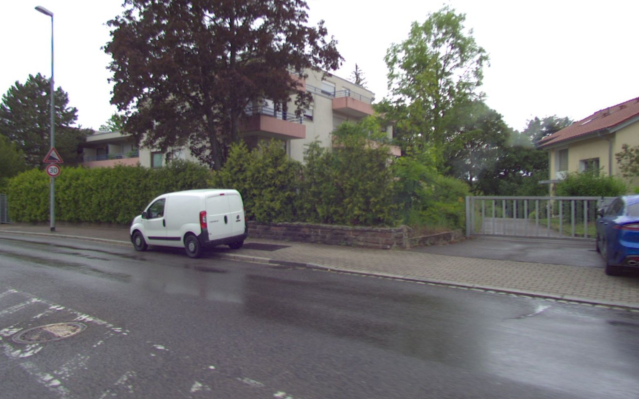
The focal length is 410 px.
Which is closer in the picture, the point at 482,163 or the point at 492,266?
the point at 492,266

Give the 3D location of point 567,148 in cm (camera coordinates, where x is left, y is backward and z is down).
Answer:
(-1687, -2944, -336)

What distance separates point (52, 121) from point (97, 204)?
897 inches

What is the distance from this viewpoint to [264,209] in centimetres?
1323

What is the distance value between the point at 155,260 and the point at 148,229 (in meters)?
0.90

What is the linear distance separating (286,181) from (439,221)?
475 centimetres

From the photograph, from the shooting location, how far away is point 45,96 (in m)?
39.6

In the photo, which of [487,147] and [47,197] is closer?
[47,197]

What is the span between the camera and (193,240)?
34.4 ft

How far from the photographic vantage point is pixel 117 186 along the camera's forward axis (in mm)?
18347

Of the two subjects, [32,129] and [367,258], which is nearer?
[367,258]

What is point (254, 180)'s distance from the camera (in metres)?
13.6

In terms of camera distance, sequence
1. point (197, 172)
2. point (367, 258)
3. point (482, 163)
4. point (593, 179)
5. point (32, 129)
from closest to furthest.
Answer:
1. point (367, 258)
2. point (197, 172)
3. point (593, 179)
4. point (32, 129)
5. point (482, 163)

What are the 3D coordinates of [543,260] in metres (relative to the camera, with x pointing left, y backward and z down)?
(-4.64, -8.98, 1.24)

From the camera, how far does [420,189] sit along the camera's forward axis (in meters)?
13.2

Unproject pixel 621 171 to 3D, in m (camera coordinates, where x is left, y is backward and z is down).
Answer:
(-15.92, -23.02, -1.44)

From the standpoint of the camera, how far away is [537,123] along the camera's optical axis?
6419cm

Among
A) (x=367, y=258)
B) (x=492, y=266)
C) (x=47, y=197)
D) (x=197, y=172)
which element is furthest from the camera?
(x=47, y=197)

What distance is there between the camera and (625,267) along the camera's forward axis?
7469 mm

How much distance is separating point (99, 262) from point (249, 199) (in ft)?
34.4

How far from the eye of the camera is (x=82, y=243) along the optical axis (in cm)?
1473

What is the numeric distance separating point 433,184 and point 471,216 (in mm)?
1484

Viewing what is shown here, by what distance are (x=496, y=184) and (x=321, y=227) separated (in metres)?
53.4
